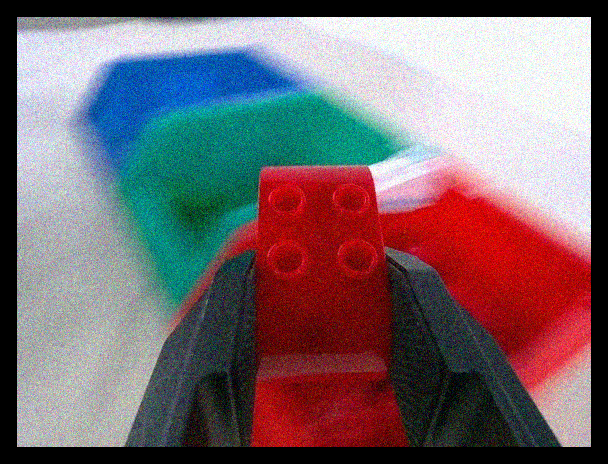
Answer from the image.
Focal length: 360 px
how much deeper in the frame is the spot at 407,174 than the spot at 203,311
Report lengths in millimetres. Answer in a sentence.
The spot at 407,174 is farther by 150 mm.

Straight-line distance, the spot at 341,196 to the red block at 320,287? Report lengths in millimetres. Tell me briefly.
Looks like 24 mm.

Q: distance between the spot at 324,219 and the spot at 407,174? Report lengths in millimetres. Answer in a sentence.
I'd say 145 mm.

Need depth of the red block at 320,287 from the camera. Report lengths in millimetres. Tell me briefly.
Estimated at 79 mm.

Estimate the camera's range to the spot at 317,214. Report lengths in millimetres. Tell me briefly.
About 87 mm from the camera.

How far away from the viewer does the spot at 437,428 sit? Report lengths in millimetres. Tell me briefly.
Roughly 61 mm.

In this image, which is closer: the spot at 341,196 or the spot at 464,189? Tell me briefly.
The spot at 341,196, it seems.

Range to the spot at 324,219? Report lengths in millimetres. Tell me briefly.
Approximately 86 mm.

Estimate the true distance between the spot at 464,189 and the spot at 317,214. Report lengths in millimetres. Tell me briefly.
Close to 156 mm.

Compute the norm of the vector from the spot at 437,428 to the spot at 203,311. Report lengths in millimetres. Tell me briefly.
Looks like 46 mm.

